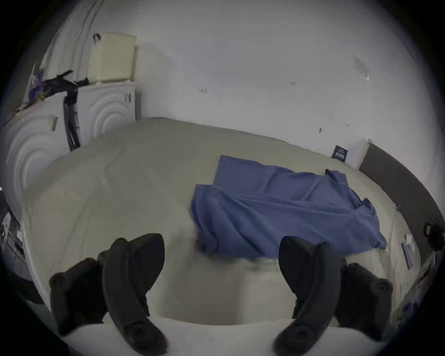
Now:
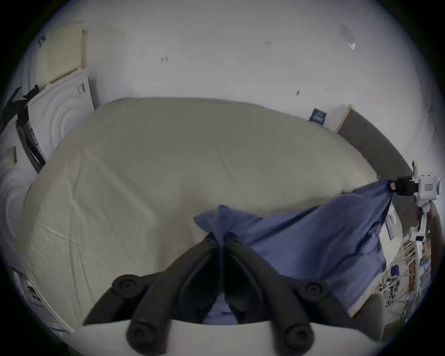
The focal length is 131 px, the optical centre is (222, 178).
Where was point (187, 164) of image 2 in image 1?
[217, 173]
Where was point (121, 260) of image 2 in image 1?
[132, 234]
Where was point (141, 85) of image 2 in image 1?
[180, 109]
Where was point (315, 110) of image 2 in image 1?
[336, 147]
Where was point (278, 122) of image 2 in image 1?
[301, 156]
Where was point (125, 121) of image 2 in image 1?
[163, 133]
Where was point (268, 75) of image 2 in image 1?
[293, 112]
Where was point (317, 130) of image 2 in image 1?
[337, 164]
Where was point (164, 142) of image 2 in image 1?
[198, 154]
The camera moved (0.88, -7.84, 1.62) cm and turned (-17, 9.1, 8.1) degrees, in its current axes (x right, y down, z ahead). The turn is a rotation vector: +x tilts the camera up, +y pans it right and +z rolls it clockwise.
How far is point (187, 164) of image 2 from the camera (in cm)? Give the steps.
Same point in image 1: (217, 173)
Lens distortion: small
With the camera's turn undone = (217, 173) rotated by (17, -9.1, -8.1) degrees = (191, 134)
Shift in y = 134 - 164 = -30 px
Pixels from centre = 134 - 178 = -44 px
Depth = (focal length * move down - pixels from centre * move ahead) / shift = (131 * (-7.84) - (-44) * 1.62) / (-30) = (-1027.04 - (-71.28)) / (-30) = -955.76 / (-30) = 31.9 cm
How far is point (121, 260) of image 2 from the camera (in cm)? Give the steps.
Same point in image 1: (132, 234)
Lens distortion: too large to triangulate
Depth: about 15.3 cm
